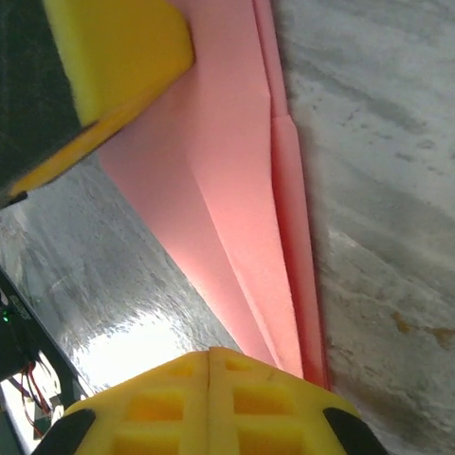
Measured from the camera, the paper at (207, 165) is 10.8 cm away.
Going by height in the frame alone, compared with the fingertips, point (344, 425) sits lower.
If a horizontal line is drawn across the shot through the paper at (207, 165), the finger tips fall below it.
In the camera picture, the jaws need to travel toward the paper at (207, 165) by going up.
